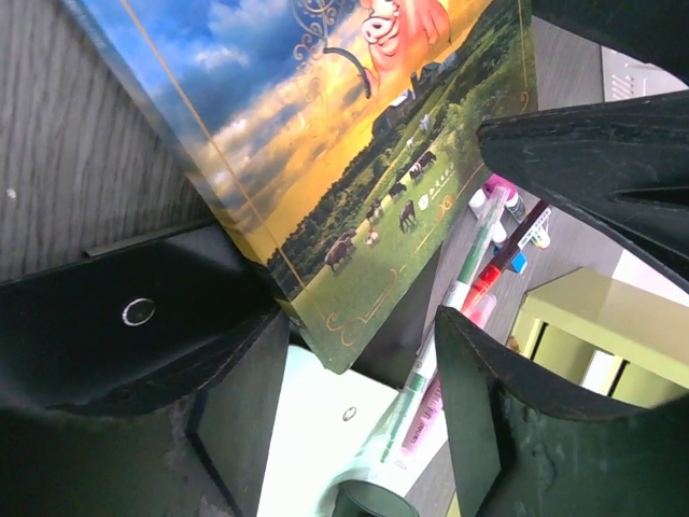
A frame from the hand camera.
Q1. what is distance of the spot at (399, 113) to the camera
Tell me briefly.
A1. It's 0.142 m away.

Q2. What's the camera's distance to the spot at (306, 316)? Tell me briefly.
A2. It's roughly 0.138 m from the lens.

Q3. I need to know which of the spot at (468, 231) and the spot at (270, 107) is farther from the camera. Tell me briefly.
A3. The more distant is the spot at (468, 231).

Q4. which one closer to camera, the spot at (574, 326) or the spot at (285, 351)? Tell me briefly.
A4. The spot at (285, 351) is closest.

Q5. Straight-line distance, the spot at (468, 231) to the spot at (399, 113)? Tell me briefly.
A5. Approximately 0.121 m.

